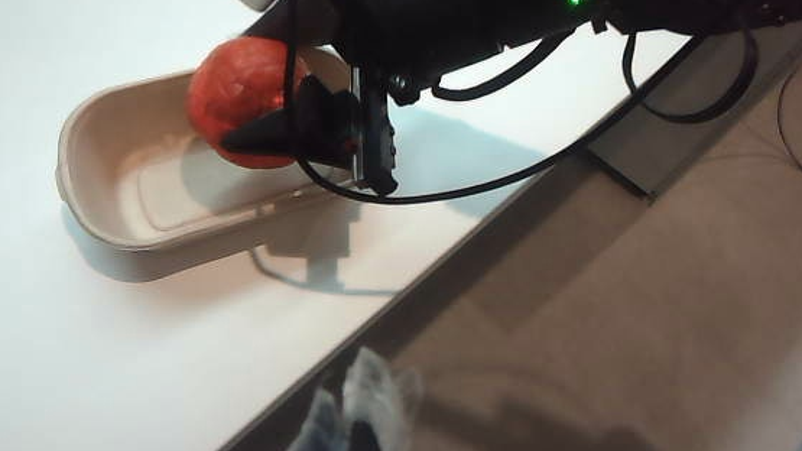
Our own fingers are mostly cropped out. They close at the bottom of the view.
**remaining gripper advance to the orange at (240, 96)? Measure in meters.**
Around 0.253 meters to go.

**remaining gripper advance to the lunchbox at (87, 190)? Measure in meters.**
Around 0.269 meters to go.

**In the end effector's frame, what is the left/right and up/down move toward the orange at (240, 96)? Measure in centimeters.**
In gripper coordinates, pointing the fingers straight at the orange at (240, 96) calls for a shift of 7.9 centimeters to the left and 5.4 centimeters down.

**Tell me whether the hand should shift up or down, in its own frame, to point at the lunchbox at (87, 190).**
In the end effector's frame, the vertical direction toward the lunchbox at (87, 190) is down.

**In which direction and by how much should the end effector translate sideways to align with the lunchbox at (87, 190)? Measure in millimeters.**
Something like 181 millimeters to the left.

